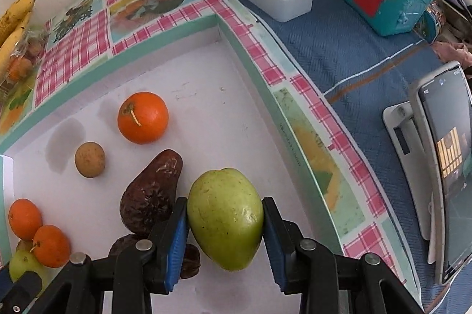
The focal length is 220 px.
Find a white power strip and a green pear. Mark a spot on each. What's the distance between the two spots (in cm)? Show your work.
White power strip: pixel (291, 2), depth ≈ 16.3 cm
Green pear: pixel (224, 205), depth ≈ 9.6 cm
Difference across the image ≈ 16.9 cm
Depth difference = 16.3 - 9.6 = 6.7 cm
Total distance = √(difference across the image² + depth difference²) = √(16.9² + 6.7²) = 18.2 cm
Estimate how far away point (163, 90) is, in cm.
16.8
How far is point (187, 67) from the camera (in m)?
0.171
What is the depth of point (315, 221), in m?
0.119
